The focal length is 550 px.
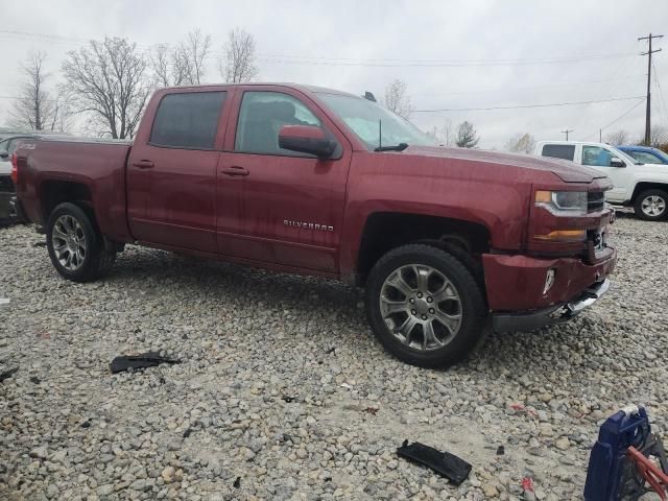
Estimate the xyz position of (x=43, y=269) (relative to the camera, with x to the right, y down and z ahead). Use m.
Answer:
(-3.28, 0.22, 6.26)

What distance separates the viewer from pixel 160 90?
5152mm

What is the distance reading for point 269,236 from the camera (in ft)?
13.9

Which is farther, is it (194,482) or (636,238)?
(636,238)

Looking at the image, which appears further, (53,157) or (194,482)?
(53,157)

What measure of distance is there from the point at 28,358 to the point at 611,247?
422 centimetres

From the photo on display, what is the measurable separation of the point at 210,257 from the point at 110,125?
48.6 m

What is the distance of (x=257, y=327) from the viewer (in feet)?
14.8

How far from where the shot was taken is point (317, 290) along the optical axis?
17.9 feet

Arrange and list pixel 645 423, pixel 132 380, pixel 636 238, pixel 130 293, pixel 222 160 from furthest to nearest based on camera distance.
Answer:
pixel 636 238 → pixel 130 293 → pixel 222 160 → pixel 132 380 → pixel 645 423

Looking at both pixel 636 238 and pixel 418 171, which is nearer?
pixel 418 171

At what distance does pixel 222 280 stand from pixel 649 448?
4.28 metres

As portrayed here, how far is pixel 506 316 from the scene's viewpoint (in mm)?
3402

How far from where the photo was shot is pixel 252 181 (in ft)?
14.0

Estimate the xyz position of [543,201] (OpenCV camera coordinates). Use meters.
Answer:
(1.23, -0.29, 3.26)

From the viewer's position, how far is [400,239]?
401 centimetres

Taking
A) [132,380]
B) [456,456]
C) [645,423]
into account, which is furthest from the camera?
[132,380]

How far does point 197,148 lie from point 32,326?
6.46 ft

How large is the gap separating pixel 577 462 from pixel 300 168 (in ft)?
8.39

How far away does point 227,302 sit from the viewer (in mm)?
5086

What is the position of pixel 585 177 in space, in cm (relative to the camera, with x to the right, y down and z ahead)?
(158, -46, 349)

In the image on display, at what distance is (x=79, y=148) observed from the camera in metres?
5.33

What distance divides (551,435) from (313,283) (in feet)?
10.1
